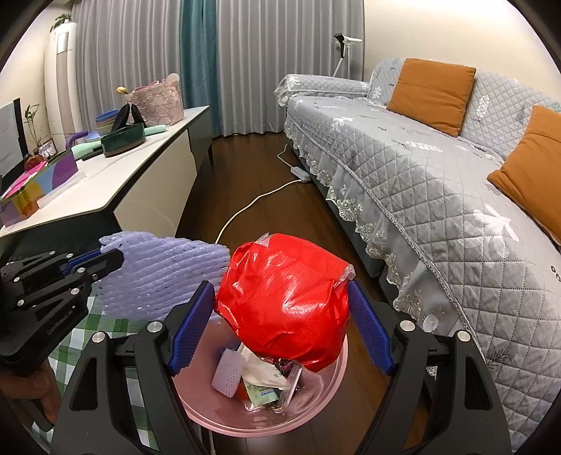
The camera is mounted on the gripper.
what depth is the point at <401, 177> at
0.380 metres
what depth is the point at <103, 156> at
0.456 metres
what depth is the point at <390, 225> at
0.438 metres
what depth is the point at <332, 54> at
1.508 metres
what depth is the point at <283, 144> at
1.705 metres
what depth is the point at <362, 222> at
0.560 metres
